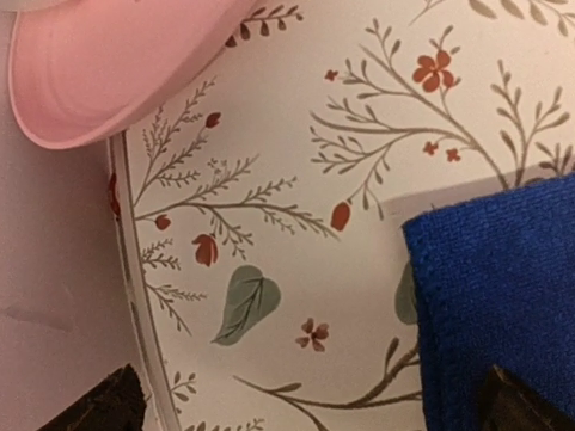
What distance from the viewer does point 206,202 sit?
14.6cm

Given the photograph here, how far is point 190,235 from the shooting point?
0.487 ft

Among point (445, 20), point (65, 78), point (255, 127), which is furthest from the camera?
point (65, 78)

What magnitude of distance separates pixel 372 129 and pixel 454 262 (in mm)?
45

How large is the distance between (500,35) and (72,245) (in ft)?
0.739

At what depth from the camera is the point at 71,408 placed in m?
0.074

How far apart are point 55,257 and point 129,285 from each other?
0.050 m

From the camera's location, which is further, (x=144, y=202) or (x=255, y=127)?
(x=144, y=202)

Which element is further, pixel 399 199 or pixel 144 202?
pixel 144 202

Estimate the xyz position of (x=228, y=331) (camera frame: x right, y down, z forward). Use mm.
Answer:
(-21, 41, 138)

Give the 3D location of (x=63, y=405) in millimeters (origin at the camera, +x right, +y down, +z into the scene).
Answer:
(-116, 99, 174)

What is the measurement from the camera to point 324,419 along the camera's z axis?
119 millimetres

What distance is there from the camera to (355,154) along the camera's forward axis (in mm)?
119

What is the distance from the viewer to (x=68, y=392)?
7.07 inches

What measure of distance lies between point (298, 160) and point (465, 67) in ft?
0.193

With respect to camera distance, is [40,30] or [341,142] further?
[40,30]

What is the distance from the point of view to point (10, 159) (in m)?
0.186

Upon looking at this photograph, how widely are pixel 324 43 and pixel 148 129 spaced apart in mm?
83

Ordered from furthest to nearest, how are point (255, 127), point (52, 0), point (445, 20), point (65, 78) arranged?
1. point (65, 78)
2. point (52, 0)
3. point (255, 127)
4. point (445, 20)

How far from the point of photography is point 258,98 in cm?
13.7

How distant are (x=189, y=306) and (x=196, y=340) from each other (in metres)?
0.013

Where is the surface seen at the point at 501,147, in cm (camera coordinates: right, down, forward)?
(5.7, -1.8, 9.8)

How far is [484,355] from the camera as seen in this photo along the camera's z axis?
9.5 centimetres
